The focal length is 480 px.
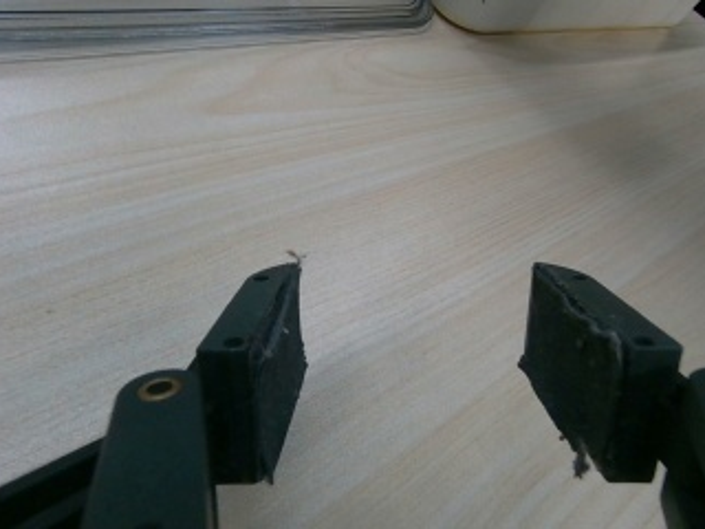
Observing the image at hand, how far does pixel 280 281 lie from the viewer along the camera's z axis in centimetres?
9.2

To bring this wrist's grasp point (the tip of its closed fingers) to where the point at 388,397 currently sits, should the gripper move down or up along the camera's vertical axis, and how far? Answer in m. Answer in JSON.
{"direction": "down", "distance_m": 0.030}

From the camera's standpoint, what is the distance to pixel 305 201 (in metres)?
0.165

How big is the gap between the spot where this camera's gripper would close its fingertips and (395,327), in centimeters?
3.7

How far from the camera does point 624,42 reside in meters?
0.344

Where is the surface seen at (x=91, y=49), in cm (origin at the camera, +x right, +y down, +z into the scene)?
(-9.3, -7.7, 17.4)

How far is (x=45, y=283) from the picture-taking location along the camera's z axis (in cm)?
12.4

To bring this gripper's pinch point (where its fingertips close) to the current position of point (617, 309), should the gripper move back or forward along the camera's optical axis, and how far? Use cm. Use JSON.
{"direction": "back", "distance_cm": 3.4}

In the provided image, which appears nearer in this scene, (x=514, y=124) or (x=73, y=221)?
(x=73, y=221)

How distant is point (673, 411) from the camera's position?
68 millimetres

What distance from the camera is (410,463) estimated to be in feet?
0.412

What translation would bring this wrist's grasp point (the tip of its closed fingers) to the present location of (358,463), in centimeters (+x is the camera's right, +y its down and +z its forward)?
(-1.4, 4.3, 0.9)

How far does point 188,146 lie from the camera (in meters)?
0.163

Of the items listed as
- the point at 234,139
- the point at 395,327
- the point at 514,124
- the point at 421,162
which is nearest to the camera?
the point at 395,327

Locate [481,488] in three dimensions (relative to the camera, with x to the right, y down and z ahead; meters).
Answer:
(0.035, 0.061, 0.127)

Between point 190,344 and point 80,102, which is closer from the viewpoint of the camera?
point 190,344

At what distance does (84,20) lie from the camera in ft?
0.585

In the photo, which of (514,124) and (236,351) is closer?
(236,351)

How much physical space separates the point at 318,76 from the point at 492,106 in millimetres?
91

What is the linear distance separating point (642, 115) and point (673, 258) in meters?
0.120

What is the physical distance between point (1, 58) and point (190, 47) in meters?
0.062

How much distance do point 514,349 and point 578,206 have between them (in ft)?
0.307

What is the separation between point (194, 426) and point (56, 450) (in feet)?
0.215

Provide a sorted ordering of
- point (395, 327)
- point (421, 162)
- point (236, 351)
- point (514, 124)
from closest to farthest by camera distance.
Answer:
point (236, 351), point (395, 327), point (421, 162), point (514, 124)

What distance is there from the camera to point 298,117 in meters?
0.188

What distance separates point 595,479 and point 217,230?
0.448 ft

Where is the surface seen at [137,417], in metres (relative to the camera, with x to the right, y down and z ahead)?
(-0.027, 0.019, 0.062)
